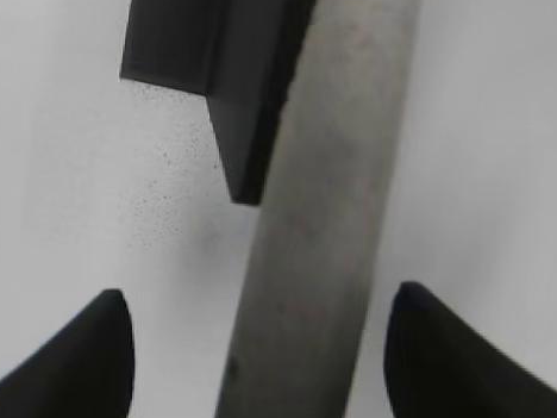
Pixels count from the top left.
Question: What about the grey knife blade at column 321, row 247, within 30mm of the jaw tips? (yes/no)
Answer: No.

